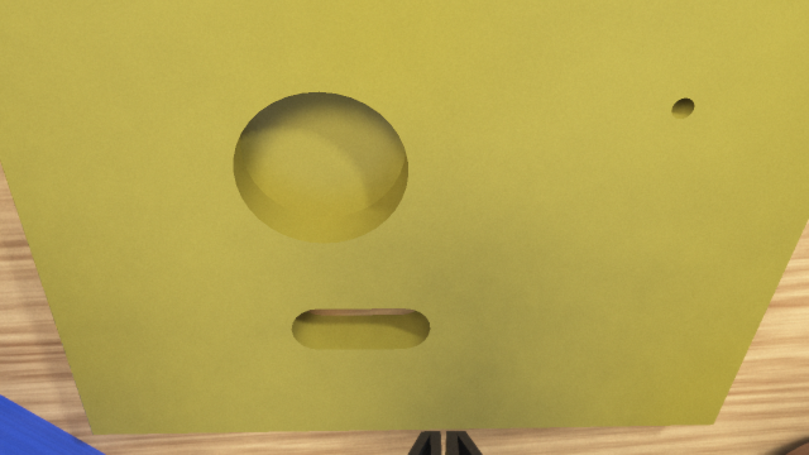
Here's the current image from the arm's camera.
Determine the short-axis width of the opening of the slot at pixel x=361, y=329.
About 16 millimeters.

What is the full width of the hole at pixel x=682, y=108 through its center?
About 5 millimeters.

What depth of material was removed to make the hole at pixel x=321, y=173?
About 12 millimeters.

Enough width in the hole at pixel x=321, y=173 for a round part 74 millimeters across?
No.

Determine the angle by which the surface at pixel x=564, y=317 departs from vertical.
About 90°.

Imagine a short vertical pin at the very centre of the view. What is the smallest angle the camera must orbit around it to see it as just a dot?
About 35°.

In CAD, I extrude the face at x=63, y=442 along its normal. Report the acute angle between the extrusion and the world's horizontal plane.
About 0°.

